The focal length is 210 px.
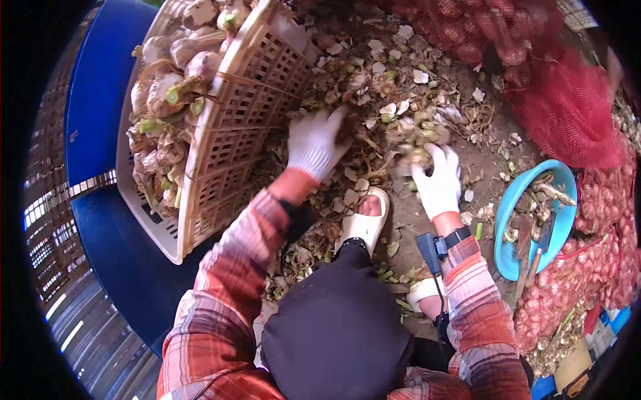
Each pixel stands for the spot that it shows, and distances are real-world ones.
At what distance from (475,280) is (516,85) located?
17.97 inches

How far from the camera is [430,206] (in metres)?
0.352

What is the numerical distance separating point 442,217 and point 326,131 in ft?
0.814

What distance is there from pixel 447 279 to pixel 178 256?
1.667 ft

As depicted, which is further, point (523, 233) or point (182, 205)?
point (523, 233)

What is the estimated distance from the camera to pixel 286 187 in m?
0.310

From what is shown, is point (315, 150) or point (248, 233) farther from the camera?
point (315, 150)

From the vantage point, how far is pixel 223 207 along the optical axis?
43.9 cm

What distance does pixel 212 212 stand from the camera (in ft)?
1.305

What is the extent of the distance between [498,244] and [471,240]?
0.191 m

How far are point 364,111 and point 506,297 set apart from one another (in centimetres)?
86.8

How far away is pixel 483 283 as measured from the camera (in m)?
0.245

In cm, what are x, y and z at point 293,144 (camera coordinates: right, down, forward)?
(-7.7, -10.2, 34.5)

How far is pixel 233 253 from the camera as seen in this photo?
0.257m

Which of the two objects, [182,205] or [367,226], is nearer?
[182,205]

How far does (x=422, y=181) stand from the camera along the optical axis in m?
0.364

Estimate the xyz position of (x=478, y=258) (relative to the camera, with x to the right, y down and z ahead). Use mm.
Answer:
(228, 91, 270)

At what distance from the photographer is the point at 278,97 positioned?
0.366 meters

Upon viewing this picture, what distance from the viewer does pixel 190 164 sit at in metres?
0.234

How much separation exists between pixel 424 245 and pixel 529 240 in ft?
1.422

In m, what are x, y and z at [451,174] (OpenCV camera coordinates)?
(0.217, -0.053, 0.346)
